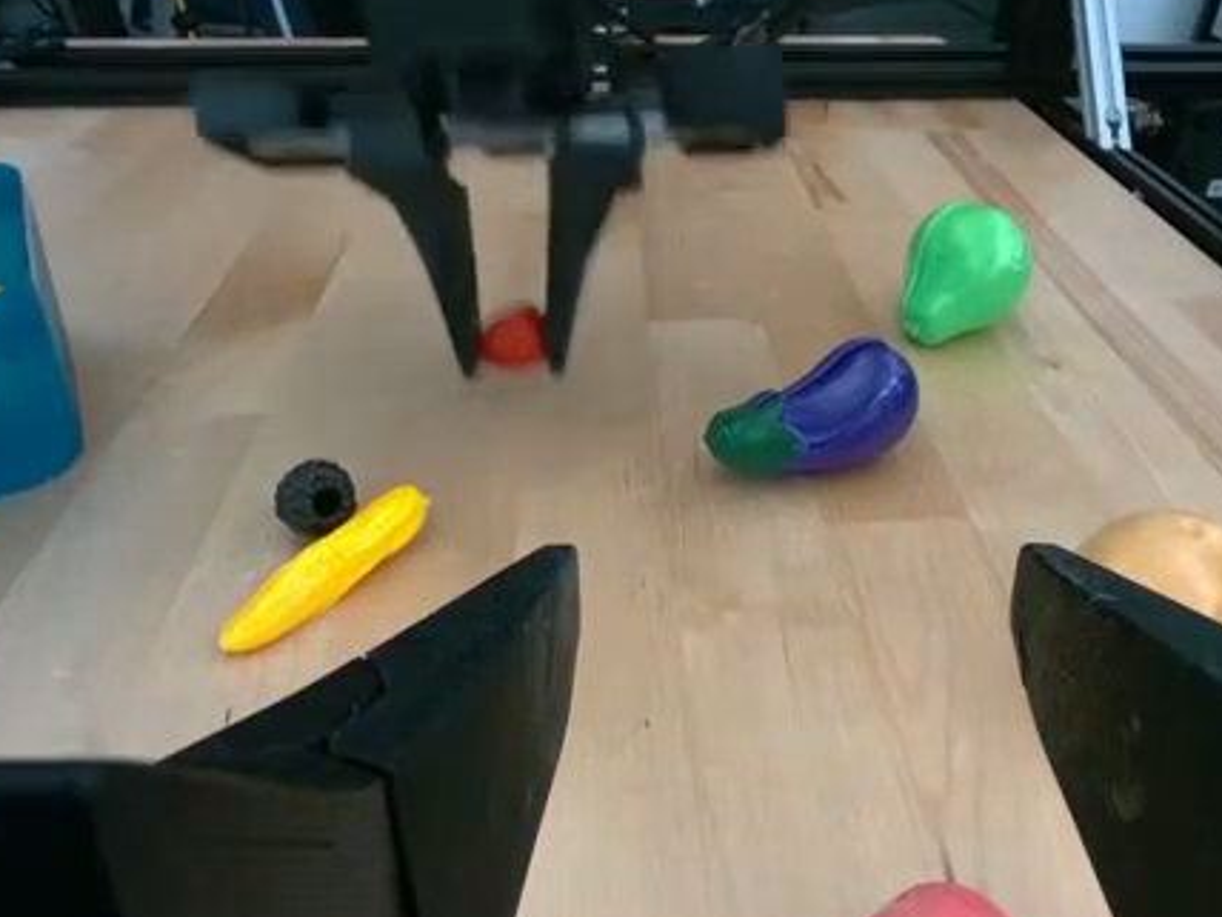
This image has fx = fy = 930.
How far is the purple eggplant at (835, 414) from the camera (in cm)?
30.2
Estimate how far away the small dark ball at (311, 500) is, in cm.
25.6
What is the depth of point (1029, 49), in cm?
62.9
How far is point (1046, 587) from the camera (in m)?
0.098
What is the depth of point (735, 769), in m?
0.215
